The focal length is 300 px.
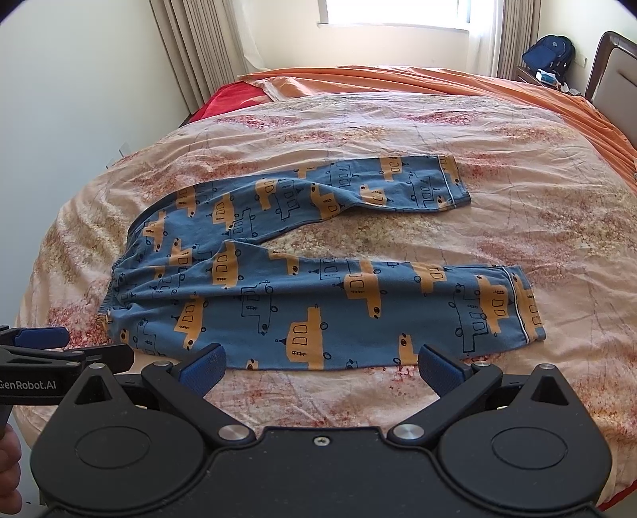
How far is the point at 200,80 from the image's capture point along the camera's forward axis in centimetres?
208.0

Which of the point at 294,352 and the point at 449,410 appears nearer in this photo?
the point at 449,410

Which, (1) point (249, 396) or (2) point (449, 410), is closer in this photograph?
(2) point (449, 410)

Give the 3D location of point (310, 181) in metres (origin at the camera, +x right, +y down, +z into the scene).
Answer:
(-0.020, -0.157, 0.481)

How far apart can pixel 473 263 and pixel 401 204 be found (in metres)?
0.15

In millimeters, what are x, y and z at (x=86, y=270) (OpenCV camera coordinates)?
(-462, -10, 447)

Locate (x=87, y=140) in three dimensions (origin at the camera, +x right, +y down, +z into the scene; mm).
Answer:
(-1398, -804, 1213)

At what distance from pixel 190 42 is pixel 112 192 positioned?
7.296 feet

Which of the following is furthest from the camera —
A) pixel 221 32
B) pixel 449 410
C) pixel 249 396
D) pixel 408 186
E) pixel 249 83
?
pixel 221 32

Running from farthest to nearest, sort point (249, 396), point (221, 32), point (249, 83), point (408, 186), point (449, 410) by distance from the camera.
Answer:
1. point (221, 32)
2. point (249, 83)
3. point (408, 186)
4. point (249, 396)
5. point (449, 410)

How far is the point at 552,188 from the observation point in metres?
0.42

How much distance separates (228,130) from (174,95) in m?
2.15

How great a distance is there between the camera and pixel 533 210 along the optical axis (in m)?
0.42

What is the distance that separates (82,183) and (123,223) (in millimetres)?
1268

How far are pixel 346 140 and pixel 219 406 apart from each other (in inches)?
23.00

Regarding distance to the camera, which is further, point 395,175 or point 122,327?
point 395,175

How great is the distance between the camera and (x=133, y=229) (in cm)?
48.8

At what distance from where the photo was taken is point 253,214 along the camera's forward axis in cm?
49.9

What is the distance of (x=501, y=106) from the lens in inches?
27.85

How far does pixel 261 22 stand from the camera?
1.76 meters

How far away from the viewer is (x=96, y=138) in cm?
129.0

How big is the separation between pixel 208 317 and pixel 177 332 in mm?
50

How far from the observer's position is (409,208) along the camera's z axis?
1.506 ft
